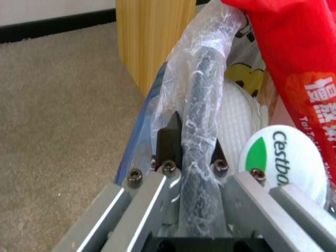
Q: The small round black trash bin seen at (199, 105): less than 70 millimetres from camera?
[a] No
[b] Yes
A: [a] No
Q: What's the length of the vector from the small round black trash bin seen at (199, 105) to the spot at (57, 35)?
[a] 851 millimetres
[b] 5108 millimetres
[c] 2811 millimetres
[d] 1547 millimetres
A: [a] 851 millimetres
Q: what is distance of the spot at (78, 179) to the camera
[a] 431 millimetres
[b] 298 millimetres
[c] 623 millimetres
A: [a] 431 millimetres
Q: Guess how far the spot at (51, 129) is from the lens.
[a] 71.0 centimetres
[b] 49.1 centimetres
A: [b] 49.1 centimetres
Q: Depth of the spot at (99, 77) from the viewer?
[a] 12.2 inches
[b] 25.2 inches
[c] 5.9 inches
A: [b] 25.2 inches
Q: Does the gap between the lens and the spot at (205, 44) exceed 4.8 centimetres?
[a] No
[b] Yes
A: [b] Yes
